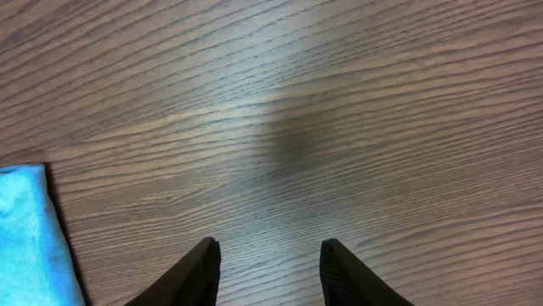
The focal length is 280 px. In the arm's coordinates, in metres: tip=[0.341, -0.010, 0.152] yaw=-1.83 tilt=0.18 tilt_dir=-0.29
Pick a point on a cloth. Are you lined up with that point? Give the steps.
Cloth: pixel (38, 280)
Going straight down, the gripper lands at: (268, 147)
Offset right in the picture: about -0.224 m
Offset up in the picture: about -0.131 m
Picture right, in the arm's axes = (cos(yaw), sin(yaw)) = (cos(-1.83), sin(-1.83)) = (-0.256, -0.967)
Picture up, in the arm's axes = (-sin(yaw), cos(yaw)) = (0.967, -0.256)
Move = offset right * picture right + offset up * picture up = -0.224 * (-0.256, -0.967) + (-0.131) * (0.967, -0.256) = (-0.069, 0.250) m
Goal = tip + move = (0.341, -0.010) + (-0.069, 0.250) = (0.272, 0.240) m
Length of the move = sqrt((-0.069)^2 + 0.250^2) = 0.259 m
Lined up (within 0.02 m)? 0.259 >= 0.02, so no
